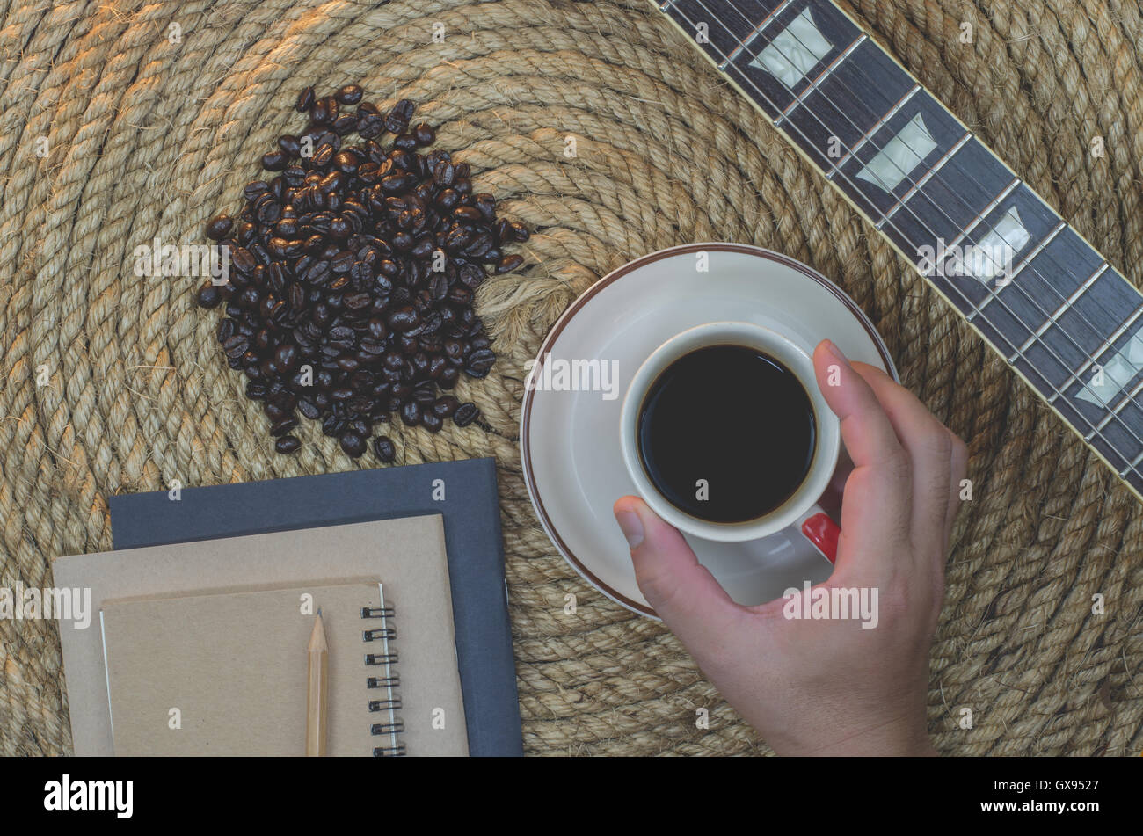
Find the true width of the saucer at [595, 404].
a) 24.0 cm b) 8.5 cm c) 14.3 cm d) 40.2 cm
c

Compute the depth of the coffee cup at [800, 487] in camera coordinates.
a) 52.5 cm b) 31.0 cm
a

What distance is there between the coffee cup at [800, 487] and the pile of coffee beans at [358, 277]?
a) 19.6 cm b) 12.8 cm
a

